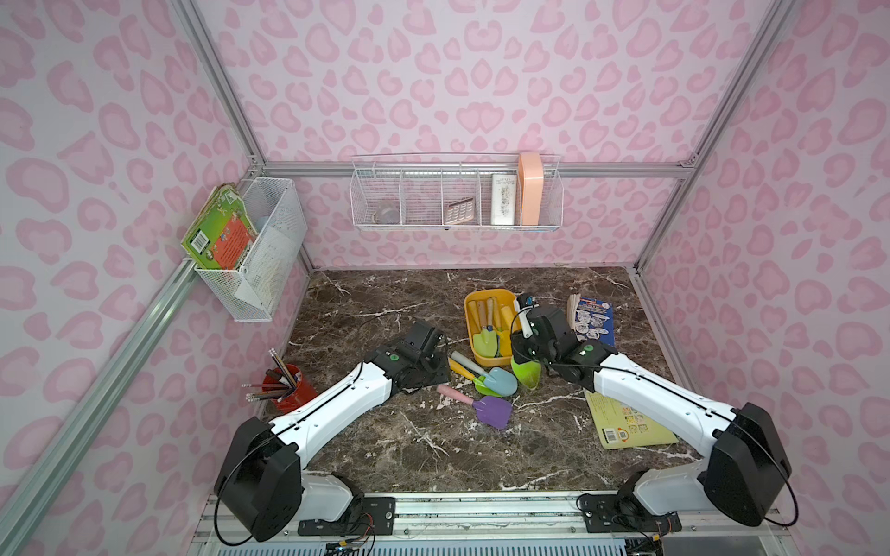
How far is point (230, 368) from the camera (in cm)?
86.5
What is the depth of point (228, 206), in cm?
74.9
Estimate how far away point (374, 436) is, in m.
0.865
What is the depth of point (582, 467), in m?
0.816
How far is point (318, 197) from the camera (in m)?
1.061
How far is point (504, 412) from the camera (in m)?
0.887
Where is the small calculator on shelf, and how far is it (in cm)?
(462, 210), 95.5 cm
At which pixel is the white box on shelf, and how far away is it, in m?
(504, 186), 0.937 m
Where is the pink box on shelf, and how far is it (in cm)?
(531, 174), 82.8 cm
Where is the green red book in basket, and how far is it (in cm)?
(222, 234), 73.5 cm
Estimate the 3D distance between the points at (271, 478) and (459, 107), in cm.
86.4
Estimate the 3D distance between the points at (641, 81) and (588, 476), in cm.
94.2
